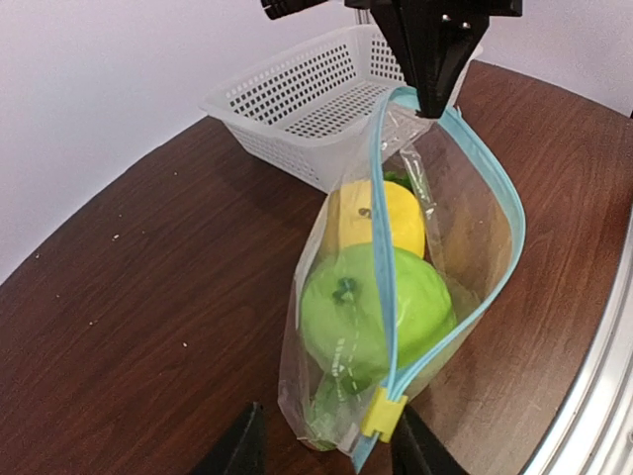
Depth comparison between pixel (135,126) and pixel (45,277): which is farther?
Pixel (135,126) is the more distant one.
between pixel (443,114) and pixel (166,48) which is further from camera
I think pixel (166,48).
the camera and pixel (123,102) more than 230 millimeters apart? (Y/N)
Y
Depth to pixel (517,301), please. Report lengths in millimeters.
About 258 millimeters.
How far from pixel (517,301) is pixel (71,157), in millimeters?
701 millimeters or so.
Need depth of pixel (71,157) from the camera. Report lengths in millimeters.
Its depth is about 472 millimeters.
